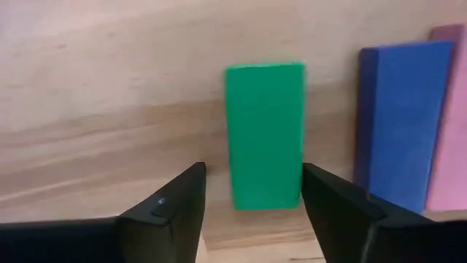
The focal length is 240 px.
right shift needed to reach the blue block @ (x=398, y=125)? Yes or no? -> Yes
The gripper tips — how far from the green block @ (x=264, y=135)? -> 2.6 cm
